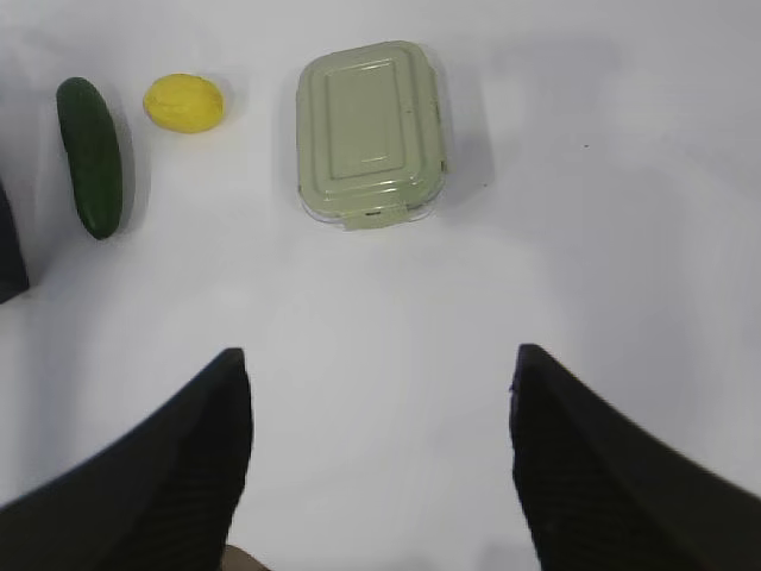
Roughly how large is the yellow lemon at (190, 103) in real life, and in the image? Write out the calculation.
Actual size ≈ 6.5 cm
Opposite edges: (144, 103), (222, 103)
Size in the image = 222 − 144 = 78 px
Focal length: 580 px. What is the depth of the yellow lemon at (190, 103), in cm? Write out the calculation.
Distance from the camera = focal length × actual size ÷ size in the image = 580 × 6.5 ÷ 78 = 48.3 cm
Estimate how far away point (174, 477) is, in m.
0.079
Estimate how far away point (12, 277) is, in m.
0.483
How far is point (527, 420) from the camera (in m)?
0.105
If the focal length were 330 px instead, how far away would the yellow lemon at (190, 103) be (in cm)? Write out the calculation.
Distance from the camera = focal length × actual size ÷ size in the image = 330 × 6.5 ÷ 78 = 27.5 cm
